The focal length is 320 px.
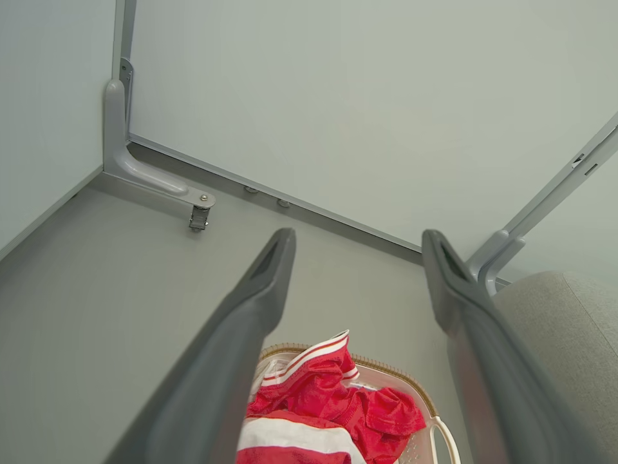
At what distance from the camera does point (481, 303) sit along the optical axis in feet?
0.232

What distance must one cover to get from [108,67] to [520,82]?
29.37 inches

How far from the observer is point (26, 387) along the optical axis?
44.3cm

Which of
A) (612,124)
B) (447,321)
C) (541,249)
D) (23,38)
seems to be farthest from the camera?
(541,249)

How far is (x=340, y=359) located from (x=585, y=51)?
71.7 cm

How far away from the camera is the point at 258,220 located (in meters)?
0.816

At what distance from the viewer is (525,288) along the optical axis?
592 mm

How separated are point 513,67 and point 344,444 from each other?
0.698 meters

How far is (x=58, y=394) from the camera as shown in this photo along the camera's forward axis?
1.477 ft

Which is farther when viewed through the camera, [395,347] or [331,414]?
[395,347]

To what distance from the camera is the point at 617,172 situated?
0.663 meters

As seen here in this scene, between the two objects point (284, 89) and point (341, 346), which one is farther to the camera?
point (284, 89)

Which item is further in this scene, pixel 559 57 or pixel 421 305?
pixel 421 305

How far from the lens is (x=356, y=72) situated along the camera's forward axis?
1.959ft

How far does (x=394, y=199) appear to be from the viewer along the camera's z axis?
2.554 ft

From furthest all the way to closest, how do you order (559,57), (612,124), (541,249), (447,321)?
(541,249)
(612,124)
(559,57)
(447,321)

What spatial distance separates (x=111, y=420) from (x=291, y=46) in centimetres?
65.8

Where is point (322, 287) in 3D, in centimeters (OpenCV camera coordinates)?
(3.4, 13.0, 74.2)

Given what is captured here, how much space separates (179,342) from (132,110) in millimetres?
495

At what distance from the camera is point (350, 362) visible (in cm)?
44.7

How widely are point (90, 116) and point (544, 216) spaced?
102.4 centimetres

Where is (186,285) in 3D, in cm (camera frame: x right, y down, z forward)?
(-22.9, 10.1, 62.7)

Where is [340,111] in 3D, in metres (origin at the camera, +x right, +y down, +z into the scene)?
(0.068, -0.254, 0.650)
